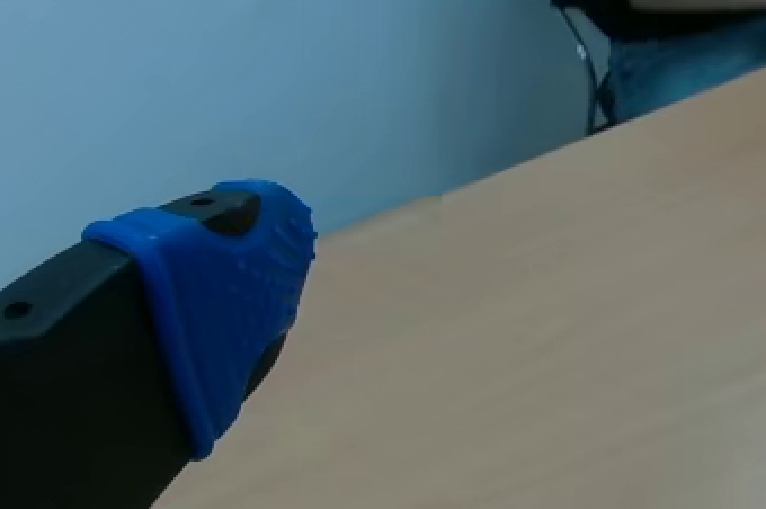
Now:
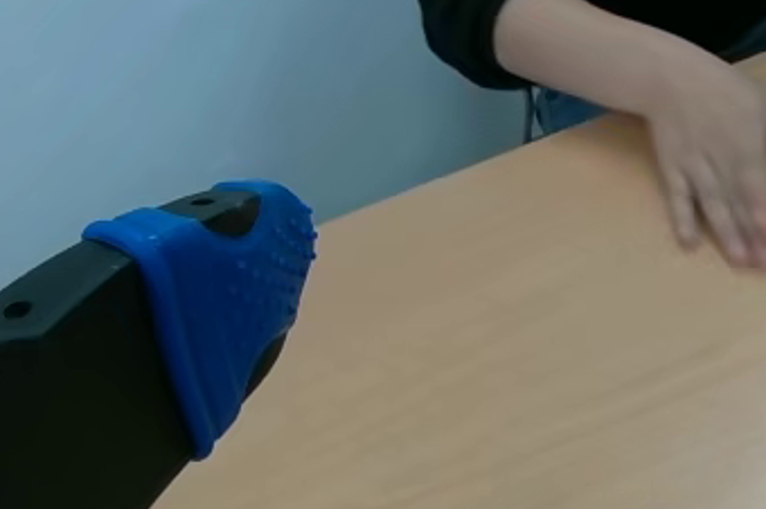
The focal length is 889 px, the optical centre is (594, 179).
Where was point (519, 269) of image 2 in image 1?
[603, 257]
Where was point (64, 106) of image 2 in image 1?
[142, 98]
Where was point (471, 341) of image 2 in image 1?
[558, 330]
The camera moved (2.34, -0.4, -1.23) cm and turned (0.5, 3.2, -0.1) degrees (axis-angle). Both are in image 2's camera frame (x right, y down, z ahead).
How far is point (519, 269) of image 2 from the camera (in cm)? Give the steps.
In image 1: (603, 257)
Lens distortion: small
Without the rotation = (603, 257) rotated by (-0.5, -3.2, 0.1) degrees = (553, 265)
Shift in x = 553 − 519 = 34 px
Pixels from centre = 553 − 594 = -41 px
Depth = (focal length × move right − pixels from centre × move ahead) / shift = (889 × 2.34 − (-41) × (-1.23)) / 34 = (2080.26 − 50.43) / 34 = 2029.83 / 34 = 59.7 cm
